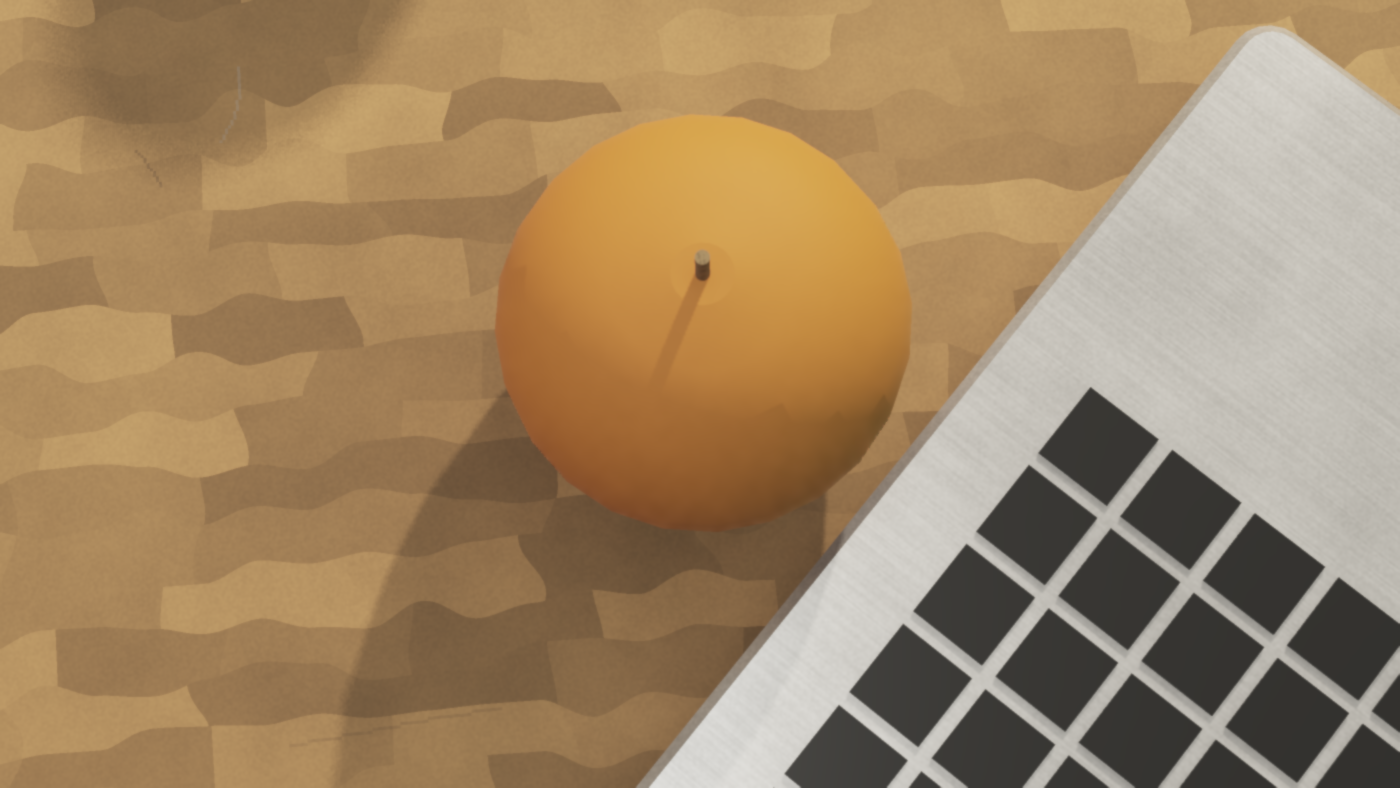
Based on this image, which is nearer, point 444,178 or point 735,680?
point 735,680

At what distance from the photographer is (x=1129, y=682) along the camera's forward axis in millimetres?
418

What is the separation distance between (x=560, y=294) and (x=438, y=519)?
7.3 centimetres

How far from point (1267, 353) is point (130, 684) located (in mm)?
223

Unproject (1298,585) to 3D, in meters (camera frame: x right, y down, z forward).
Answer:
(0.110, 0.035, 0.422)

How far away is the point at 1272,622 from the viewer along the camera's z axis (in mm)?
421

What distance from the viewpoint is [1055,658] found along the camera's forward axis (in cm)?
41.9

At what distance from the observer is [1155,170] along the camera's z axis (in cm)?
44.0

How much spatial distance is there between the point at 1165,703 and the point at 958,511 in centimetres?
5.1

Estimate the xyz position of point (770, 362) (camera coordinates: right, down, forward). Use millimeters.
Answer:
(12, -5, 378)

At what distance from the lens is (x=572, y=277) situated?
1.258 feet

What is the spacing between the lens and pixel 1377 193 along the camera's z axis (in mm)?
439

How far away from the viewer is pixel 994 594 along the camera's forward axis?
1.384 feet

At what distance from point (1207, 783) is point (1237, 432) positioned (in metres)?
0.065

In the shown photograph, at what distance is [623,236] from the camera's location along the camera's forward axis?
1.251 feet

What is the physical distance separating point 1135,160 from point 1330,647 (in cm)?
10.2

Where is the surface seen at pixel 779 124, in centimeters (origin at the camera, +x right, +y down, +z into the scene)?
(1.6, -5.3, 45.5)

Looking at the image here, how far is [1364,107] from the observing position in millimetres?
442

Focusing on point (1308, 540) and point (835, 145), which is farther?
point (835, 145)

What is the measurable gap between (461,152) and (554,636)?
9.8cm
